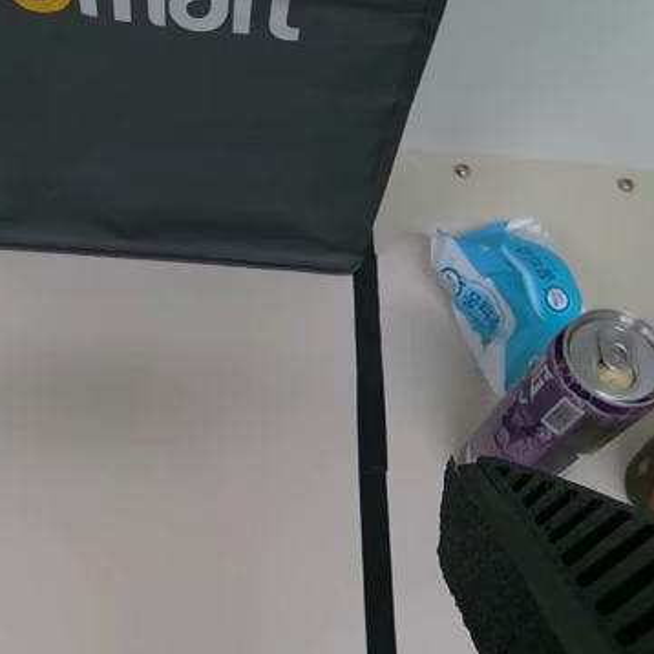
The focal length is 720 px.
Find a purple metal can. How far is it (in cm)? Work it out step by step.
Pixel: (601, 375)
Opposite edges: (530, 370), (607, 442)
Apparent size = √((607 − 530)² + (442 − 370)²) = 105 px
Real size ≈ 5.2 cm
Distance = focal length × real size / apparent size = 720 × 5.2 / 105 = 35.7 cm
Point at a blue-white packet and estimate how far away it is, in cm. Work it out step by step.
Pixel: (512, 289)
Opposite edges: (457, 319), (564, 265)
Apparent size = √((564 − 457)² + (319 − 265)²) = 120 px
Real size ≈ 7.9 cm
Distance = focal length × real size / apparent size = 720 × 7.9 / 120 = 47.4 cm
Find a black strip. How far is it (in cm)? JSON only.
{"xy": [369, 369], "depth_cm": 50.0}
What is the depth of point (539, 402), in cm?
36.3
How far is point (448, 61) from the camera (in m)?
0.53
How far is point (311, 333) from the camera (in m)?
0.51
